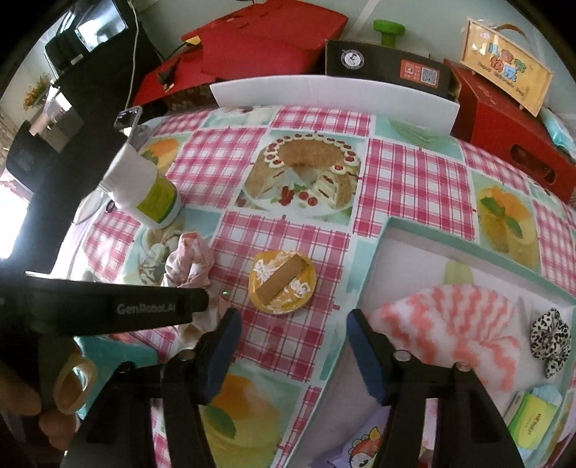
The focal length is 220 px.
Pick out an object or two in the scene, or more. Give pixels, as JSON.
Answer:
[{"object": "leopard-print scrunchie", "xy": [551, 335]}]

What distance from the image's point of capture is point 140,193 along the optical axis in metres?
0.16

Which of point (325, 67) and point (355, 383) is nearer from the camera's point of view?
point (355, 383)

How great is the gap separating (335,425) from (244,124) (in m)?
0.34

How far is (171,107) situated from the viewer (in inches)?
19.05

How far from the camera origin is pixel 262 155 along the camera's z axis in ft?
0.75

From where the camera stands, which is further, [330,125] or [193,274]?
[330,125]

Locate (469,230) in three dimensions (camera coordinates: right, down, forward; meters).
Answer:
(0.169, -0.022, 0.160)

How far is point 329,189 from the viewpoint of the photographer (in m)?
0.20

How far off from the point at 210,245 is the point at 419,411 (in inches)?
7.96

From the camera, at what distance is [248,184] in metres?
0.22

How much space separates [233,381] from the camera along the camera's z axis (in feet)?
0.49

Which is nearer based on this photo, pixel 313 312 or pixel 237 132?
pixel 313 312

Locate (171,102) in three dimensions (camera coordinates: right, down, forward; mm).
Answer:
(-354, -444, 464)

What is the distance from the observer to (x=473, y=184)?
0.17 meters

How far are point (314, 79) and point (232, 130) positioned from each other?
0.14 m

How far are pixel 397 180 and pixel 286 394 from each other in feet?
0.70

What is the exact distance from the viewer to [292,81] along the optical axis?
255 mm
